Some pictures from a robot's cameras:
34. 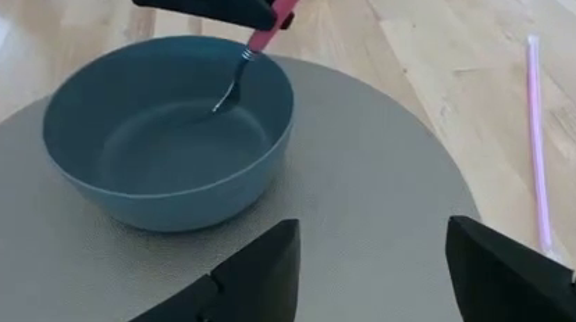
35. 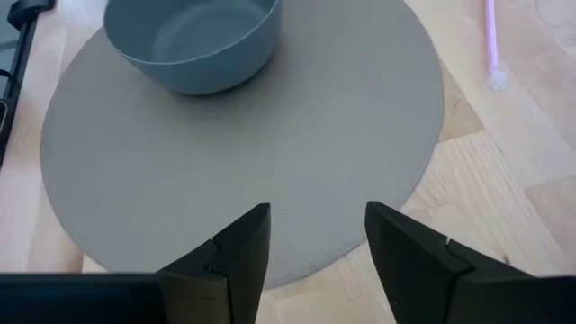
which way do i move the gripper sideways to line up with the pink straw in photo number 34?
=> right
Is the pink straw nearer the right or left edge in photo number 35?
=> right
